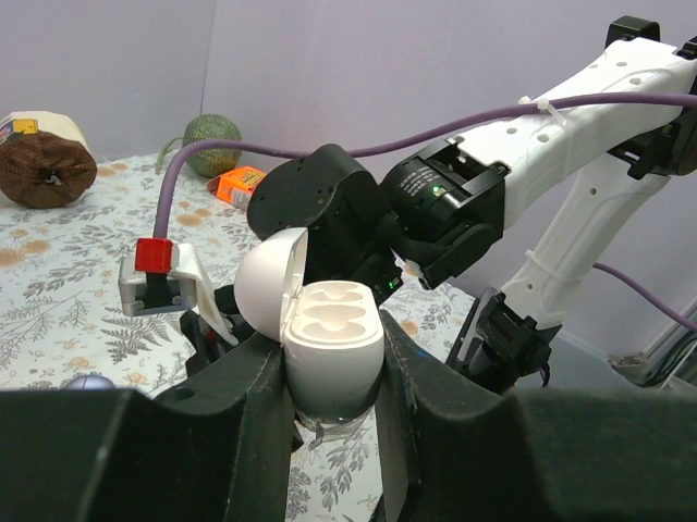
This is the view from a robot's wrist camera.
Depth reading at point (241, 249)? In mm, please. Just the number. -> 691
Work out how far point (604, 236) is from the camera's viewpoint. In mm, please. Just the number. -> 423
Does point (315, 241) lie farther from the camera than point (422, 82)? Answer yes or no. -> No
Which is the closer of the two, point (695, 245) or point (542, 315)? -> point (542, 315)
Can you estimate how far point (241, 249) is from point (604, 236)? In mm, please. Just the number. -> 502
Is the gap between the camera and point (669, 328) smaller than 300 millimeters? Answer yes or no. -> No
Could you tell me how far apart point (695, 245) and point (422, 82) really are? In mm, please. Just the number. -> 509
